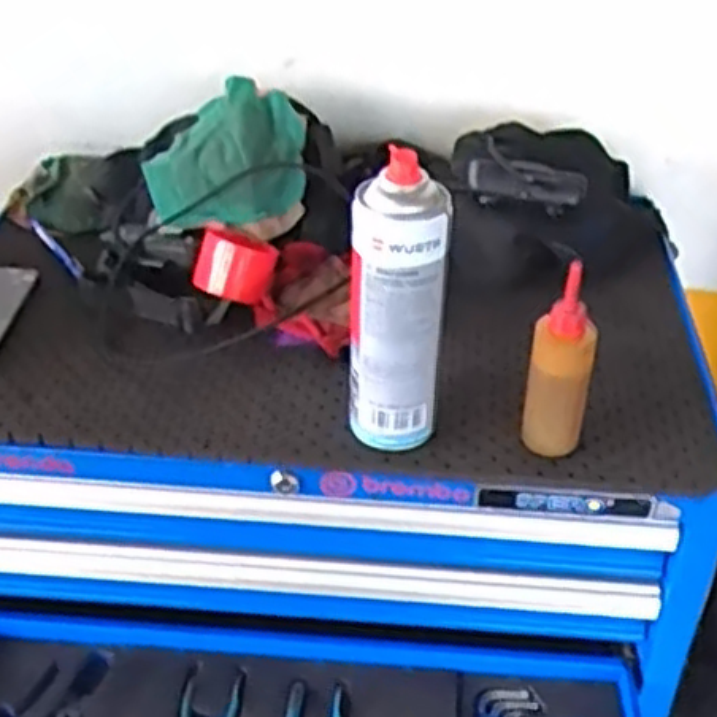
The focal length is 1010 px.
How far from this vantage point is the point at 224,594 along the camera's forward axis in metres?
0.867

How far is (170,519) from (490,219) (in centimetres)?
39.1

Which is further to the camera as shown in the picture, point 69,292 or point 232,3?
point 232,3

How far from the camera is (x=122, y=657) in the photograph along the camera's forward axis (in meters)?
0.884

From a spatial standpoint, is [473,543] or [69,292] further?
[69,292]

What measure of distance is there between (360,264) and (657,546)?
0.330m

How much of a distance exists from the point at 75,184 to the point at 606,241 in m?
0.546

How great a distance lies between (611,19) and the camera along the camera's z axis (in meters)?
1.064

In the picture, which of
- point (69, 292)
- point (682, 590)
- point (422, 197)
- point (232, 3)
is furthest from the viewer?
point (232, 3)

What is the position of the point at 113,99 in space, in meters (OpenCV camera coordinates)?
(-0.250, -0.265, 1.048)

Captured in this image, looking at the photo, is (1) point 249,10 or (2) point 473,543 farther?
(1) point 249,10

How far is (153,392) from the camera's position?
81.7cm

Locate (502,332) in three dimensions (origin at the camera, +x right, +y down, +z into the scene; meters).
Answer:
(0.117, -0.021, 0.824)

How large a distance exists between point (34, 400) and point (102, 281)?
0.157 m

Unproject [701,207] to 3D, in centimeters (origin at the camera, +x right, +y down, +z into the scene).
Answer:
(39.8, -17.6, 116.1)

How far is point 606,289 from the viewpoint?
951mm

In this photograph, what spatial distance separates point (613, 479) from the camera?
75.6cm

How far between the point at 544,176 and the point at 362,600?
1.307 feet

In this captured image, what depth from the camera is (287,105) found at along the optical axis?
0.958 metres

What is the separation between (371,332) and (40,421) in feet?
0.871

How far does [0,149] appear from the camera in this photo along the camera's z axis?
114.7 centimetres

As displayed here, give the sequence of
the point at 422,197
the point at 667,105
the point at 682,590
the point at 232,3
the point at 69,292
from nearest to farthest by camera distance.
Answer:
the point at 422,197 < the point at 682,590 < the point at 69,292 < the point at 232,3 < the point at 667,105

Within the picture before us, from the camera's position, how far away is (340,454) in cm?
76.2
